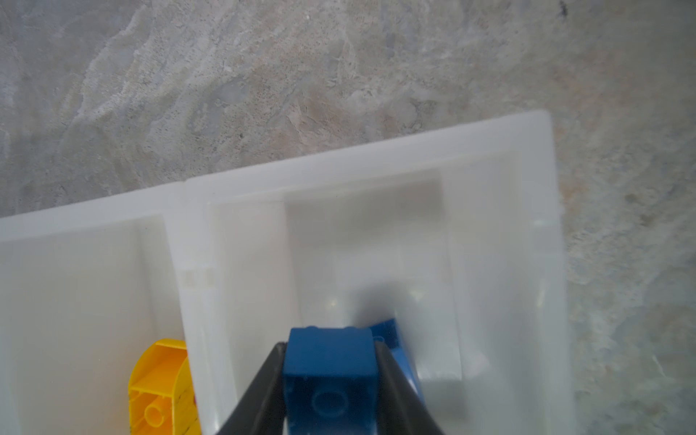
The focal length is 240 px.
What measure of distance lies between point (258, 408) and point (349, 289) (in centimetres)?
10.3

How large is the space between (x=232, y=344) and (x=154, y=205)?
0.191ft

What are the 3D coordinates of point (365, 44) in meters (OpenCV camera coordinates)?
(0.021, -0.100, 0.149)

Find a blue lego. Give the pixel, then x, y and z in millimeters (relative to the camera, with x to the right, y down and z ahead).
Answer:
(328, 376), at (-1, 47, 78)

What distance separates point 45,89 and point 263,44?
7.54 inches

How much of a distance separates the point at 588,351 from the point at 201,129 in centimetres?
27.6

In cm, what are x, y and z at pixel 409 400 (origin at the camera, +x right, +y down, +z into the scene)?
(2.1, 4.5, 6.4)

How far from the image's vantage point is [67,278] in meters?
0.141

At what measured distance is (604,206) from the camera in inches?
5.23

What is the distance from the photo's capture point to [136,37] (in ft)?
0.586

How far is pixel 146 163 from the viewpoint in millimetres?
185

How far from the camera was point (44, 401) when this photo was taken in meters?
0.125

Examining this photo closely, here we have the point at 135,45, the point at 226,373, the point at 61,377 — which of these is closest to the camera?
the point at 226,373

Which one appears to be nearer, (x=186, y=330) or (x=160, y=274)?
(x=186, y=330)

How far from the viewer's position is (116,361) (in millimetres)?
161

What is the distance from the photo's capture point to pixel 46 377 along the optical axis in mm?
127

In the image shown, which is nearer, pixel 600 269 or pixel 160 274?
pixel 600 269

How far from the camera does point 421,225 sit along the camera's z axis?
0.493 feet
